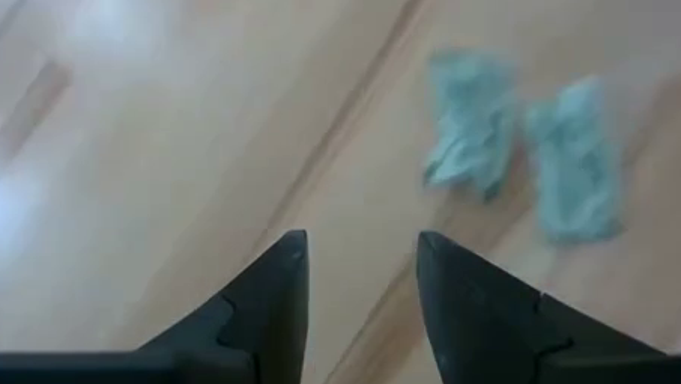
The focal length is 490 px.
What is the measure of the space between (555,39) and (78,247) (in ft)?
0.75

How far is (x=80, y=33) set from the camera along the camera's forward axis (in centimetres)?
25.2

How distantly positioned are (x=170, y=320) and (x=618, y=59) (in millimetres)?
208

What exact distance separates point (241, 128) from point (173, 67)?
0.05 metres

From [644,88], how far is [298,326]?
0.16 meters

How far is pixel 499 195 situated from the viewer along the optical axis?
0.19m

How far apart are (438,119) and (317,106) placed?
52 millimetres

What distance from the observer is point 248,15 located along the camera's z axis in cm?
22.9

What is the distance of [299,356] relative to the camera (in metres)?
0.09

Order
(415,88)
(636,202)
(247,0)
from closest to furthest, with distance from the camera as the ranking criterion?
1. (636,202)
2. (415,88)
3. (247,0)

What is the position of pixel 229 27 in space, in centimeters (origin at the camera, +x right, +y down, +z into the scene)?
(-5.4, -7.9, 23.0)

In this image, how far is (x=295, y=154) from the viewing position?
209 mm

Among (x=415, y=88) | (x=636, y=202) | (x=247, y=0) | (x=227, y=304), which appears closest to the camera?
(x=227, y=304)

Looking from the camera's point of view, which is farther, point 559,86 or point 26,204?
point 26,204

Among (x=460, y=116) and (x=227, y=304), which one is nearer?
(x=227, y=304)

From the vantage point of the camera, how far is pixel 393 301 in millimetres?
188

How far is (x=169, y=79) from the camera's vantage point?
233 millimetres

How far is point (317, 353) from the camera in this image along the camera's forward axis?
0.626 feet

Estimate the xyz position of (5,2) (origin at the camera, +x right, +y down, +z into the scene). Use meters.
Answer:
(-0.198, -0.112, 0.271)

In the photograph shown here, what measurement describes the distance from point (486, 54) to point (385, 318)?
112mm

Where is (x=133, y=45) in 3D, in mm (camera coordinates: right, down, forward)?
(-107, -75, 242)

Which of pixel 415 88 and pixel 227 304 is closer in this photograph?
pixel 227 304

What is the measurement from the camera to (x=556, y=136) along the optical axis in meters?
0.19
